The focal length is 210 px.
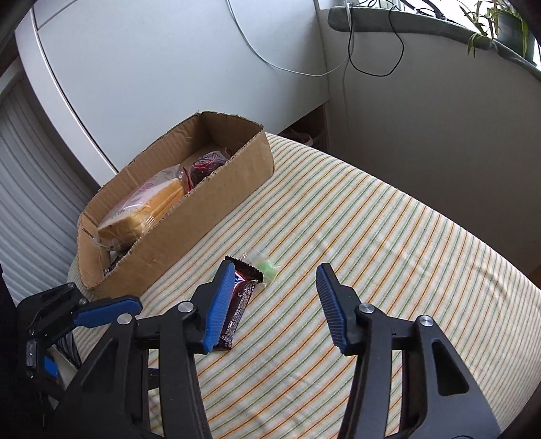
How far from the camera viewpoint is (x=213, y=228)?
0.223 meters

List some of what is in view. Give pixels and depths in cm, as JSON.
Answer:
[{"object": "box", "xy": [203, 216], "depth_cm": 20.0}, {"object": "green sweet", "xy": [267, 266], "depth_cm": 17.0}]

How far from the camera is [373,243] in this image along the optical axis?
0.169 m

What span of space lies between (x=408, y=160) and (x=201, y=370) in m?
0.655

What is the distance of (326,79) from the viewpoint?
52.4 cm

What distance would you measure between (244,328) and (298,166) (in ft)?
0.607

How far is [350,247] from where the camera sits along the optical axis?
17.3 cm

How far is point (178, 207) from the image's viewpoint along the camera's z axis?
168 mm

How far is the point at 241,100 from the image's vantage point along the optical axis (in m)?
0.404

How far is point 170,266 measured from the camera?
20.4cm

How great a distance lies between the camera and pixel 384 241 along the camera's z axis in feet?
0.546

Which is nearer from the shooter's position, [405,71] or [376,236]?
[376,236]

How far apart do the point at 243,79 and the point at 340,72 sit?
0.297 meters

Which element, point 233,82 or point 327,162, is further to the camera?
point 233,82

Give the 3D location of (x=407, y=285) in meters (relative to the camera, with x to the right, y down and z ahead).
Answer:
(0.111, 0.055, 0.139)

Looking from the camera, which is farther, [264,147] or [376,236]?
[264,147]

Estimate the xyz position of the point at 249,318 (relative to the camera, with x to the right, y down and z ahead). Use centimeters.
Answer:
(-1.8, 8.1, 16.0)

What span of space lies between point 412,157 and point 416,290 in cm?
50.5
